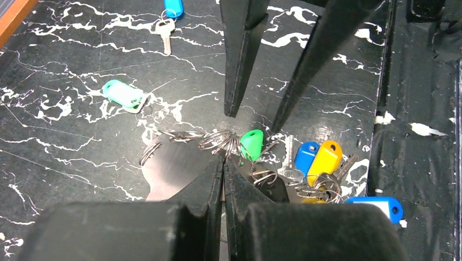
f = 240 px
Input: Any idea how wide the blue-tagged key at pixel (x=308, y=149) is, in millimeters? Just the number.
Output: 15
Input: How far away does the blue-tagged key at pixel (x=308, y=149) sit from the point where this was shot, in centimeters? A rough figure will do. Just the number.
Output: 21
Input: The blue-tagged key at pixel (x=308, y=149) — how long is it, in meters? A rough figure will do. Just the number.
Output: 0.03
